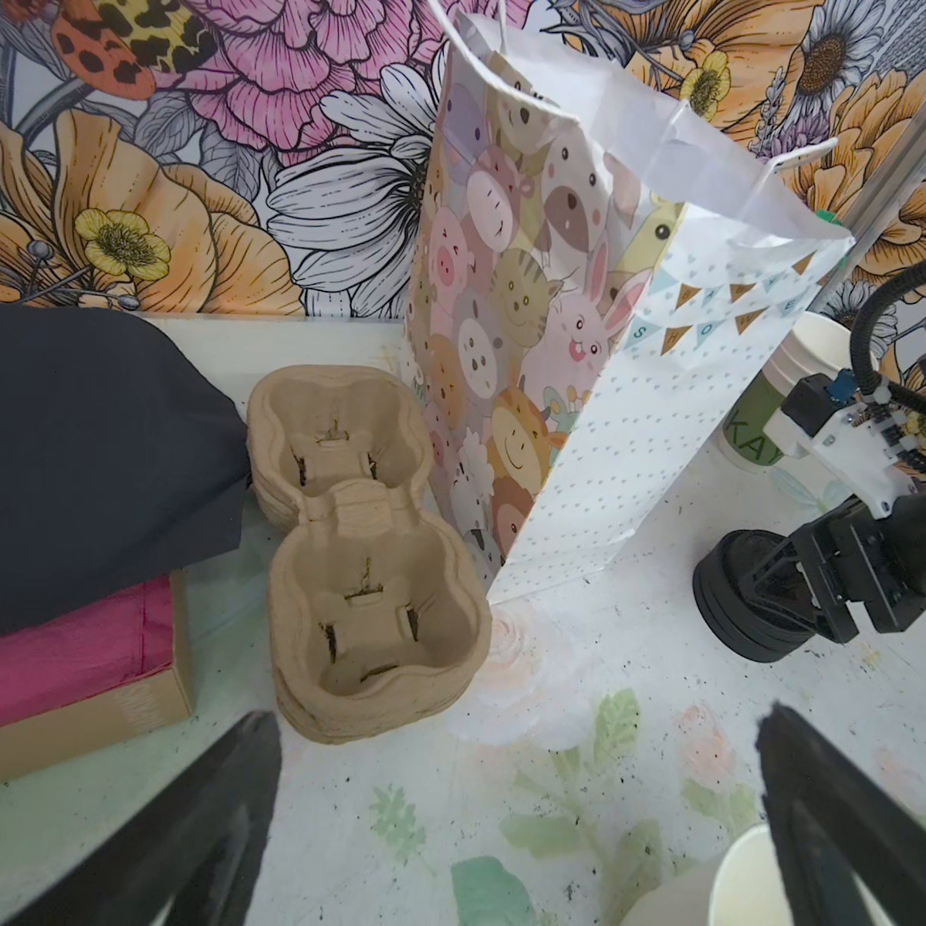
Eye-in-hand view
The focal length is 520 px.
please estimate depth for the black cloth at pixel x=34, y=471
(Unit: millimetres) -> 276
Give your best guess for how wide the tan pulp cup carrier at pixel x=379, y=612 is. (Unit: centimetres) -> 9.7
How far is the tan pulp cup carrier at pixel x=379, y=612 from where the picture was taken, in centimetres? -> 30.3
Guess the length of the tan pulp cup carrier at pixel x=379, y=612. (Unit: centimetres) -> 21.3
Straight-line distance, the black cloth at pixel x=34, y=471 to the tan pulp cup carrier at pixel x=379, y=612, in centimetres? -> 19.4
